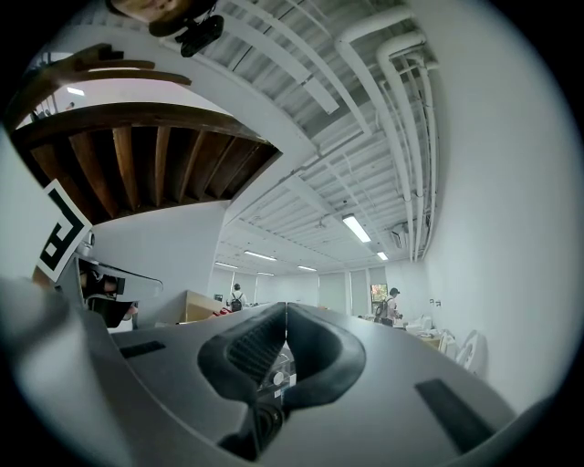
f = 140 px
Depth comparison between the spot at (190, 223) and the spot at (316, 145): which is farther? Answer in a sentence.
It's the spot at (190, 223).

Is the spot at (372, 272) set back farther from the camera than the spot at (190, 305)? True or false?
true

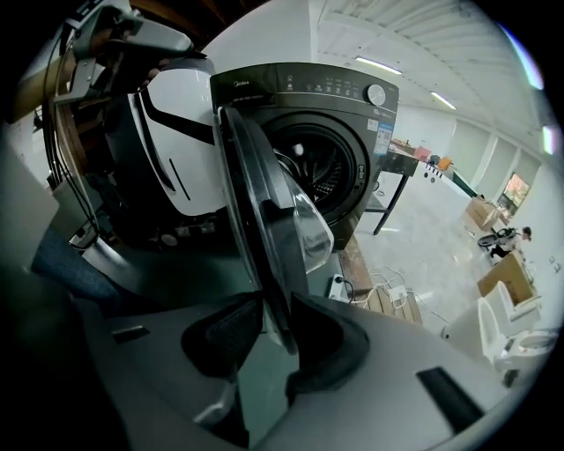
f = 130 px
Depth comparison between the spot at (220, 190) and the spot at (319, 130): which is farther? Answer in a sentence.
It's the spot at (220, 190).

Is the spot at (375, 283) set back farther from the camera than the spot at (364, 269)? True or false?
true

